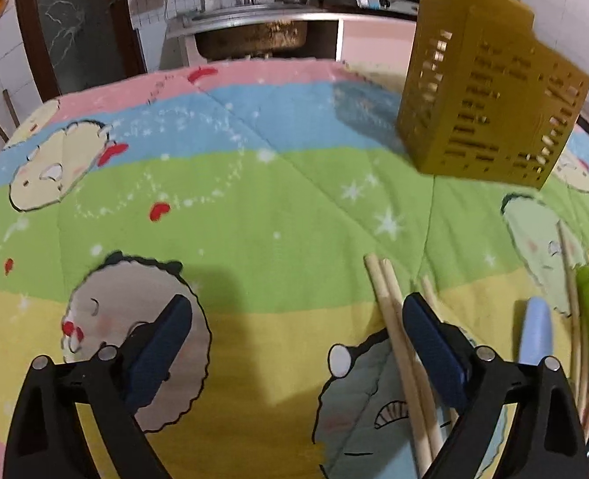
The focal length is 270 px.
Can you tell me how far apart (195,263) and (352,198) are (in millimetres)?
100

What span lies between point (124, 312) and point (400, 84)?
336 millimetres

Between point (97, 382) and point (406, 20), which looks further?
point (406, 20)

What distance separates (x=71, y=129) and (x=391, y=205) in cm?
35.1

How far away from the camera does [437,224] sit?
6.05 inches

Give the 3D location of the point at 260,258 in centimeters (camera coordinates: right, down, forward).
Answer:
(-1.8, 1.0, 14.1)

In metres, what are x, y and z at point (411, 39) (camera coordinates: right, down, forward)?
(0.547, -0.917, 0.927)

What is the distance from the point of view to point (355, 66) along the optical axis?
283 millimetres

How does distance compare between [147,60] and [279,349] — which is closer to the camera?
[279,349]

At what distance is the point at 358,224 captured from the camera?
0.154 meters

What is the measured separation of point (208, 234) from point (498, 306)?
0.559 feet

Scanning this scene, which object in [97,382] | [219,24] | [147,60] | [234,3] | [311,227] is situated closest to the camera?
[97,382]

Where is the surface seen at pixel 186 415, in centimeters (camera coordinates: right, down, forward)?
(-4.6, 7.7, 9.4)

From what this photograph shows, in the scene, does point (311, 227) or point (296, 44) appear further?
point (296, 44)

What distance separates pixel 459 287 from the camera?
0.128 meters

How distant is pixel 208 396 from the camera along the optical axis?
0.100 meters

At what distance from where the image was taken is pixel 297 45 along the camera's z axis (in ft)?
2.842

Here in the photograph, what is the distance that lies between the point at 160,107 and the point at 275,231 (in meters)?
0.203

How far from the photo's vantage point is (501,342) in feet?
0.352

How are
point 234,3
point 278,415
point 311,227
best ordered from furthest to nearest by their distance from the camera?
1. point 234,3
2. point 311,227
3. point 278,415

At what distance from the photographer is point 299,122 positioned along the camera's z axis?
21.1cm

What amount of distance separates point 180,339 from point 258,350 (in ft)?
0.114

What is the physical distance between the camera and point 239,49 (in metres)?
0.804
